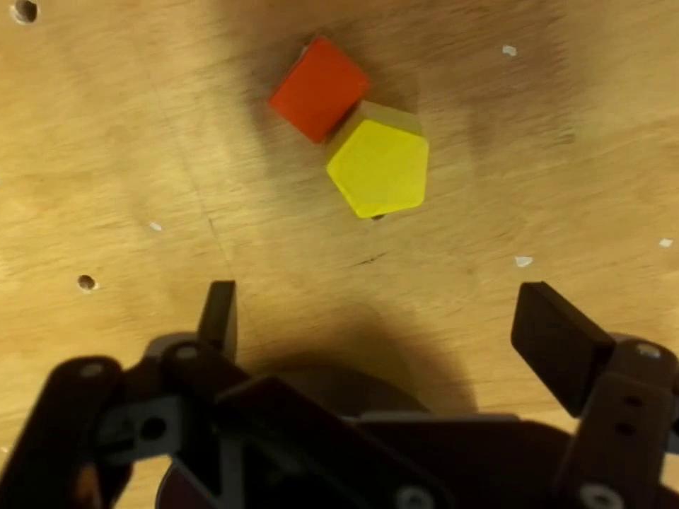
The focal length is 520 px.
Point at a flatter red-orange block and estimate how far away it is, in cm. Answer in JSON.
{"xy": [325, 85], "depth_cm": 20.5}
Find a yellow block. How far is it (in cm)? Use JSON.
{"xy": [378, 145], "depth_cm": 19.2}
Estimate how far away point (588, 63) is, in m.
0.21
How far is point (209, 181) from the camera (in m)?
0.25
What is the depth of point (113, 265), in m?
0.28
